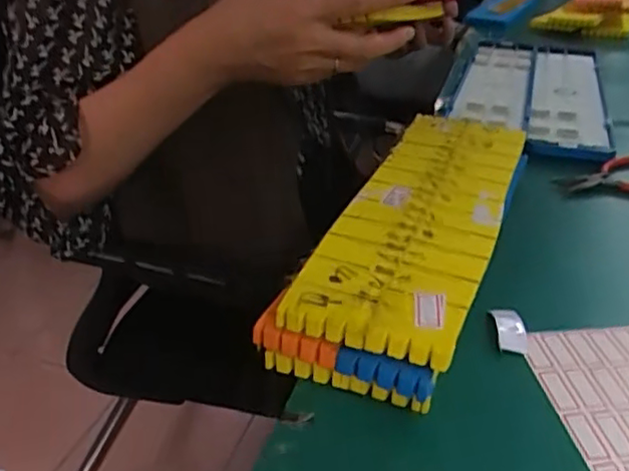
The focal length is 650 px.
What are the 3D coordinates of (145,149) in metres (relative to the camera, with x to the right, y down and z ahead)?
(-0.148, -0.075, 0.574)

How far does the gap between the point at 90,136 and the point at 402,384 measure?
1.176 ft

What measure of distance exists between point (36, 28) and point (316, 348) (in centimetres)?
45.8

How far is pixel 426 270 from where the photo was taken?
0.40 metres

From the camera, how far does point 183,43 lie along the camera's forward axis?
51.8 cm

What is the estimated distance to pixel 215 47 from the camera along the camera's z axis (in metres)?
0.52

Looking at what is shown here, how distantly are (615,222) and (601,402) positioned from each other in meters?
0.26

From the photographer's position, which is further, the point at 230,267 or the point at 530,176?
the point at 230,267

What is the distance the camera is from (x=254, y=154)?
77.1cm

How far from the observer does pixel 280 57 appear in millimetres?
527

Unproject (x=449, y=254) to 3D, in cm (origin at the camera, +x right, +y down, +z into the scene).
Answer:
(8.5, 1.2, 41.3)

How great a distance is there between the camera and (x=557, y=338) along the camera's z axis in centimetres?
40.3

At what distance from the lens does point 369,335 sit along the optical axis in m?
0.34

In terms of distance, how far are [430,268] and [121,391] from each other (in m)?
0.61

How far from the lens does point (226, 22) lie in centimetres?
51.9

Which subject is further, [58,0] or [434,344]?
[58,0]

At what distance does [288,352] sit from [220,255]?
0.35m

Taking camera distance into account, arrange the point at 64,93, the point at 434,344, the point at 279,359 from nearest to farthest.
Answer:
the point at 434,344 → the point at 279,359 → the point at 64,93

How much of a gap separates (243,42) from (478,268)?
26.3 centimetres

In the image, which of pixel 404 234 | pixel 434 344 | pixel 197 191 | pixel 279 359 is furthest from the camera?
pixel 197 191

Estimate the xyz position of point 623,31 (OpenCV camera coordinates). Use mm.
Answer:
(546, -360, 1164)

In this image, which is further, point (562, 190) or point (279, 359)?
point (562, 190)

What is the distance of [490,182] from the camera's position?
509 mm
